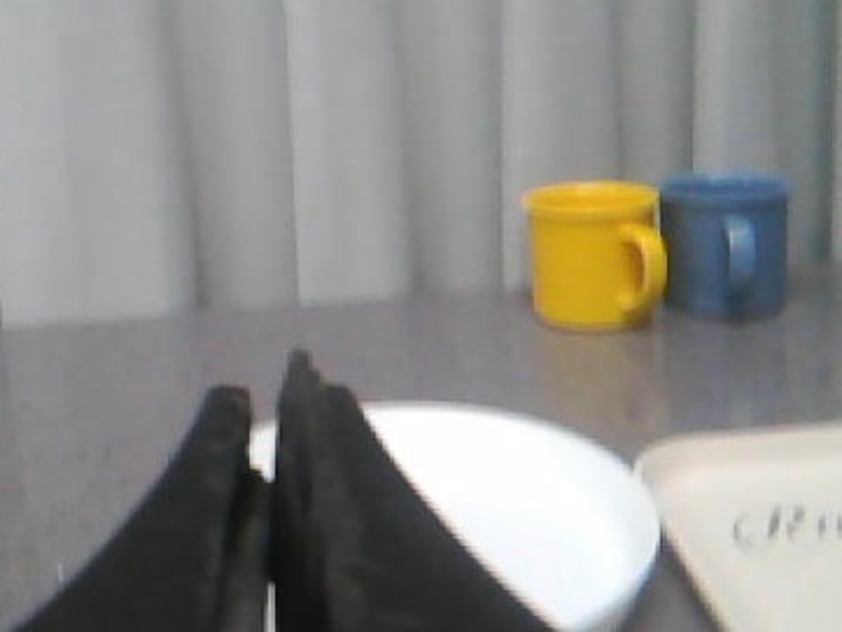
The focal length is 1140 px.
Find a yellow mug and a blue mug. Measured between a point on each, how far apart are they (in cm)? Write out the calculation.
Yellow mug: pixel (595, 241), depth ≈ 63.4 cm
Blue mug: pixel (719, 218), depth ≈ 63.3 cm
Offset across the image ≈ 6.8 cm
Depth offset = 63.4 - 63.3 = 0.1 cm
Straight-line distance = sqrt(offset across the image^2 + depth offset^2) = sqrt(6.8^2 + 0.1^2) = 6.8 cm
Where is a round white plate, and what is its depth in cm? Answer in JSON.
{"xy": [544, 504], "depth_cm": 44.2}
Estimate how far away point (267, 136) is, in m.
0.74
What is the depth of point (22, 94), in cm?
72.2
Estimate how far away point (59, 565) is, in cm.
43.4
